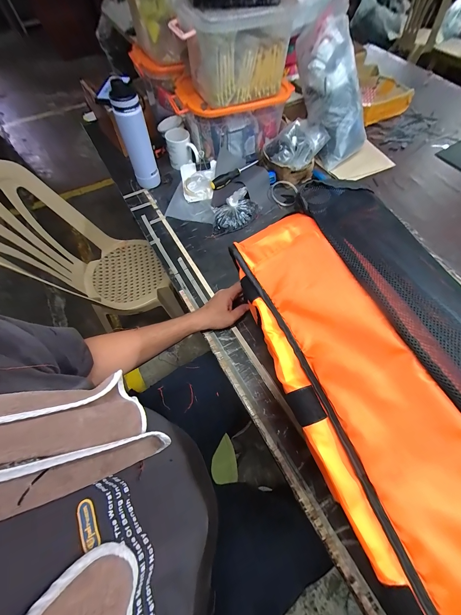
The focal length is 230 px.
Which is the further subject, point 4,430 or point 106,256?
point 106,256

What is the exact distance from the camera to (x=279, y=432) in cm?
46.7

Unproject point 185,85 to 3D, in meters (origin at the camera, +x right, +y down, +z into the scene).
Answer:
(-0.144, -0.708, 0.746)

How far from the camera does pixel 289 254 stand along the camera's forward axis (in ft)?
1.02

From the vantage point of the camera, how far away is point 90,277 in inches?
39.84

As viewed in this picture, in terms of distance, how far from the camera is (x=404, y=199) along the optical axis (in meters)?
0.76

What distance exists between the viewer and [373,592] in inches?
14.23

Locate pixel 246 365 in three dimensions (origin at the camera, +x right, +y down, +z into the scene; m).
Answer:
(0.035, 0.131, 0.528)

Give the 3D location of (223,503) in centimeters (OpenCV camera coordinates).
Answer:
(-1.6, 44.1, 52.8)

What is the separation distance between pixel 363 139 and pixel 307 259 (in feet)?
2.58

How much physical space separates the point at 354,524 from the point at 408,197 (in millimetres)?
917

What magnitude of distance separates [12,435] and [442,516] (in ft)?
1.14

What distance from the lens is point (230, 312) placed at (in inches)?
20.86

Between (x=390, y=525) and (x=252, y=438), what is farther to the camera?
(x=252, y=438)

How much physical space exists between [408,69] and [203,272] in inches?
56.37

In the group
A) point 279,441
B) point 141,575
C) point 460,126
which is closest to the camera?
point 141,575

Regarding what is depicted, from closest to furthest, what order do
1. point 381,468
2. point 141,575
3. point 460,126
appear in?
point 141,575, point 381,468, point 460,126

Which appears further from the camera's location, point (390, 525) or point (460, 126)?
point (460, 126)

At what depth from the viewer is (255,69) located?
0.63 metres

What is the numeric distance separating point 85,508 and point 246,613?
43.9cm

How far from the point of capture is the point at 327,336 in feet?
0.92

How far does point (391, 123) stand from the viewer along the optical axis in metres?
0.94

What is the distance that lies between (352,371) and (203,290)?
0.44 m
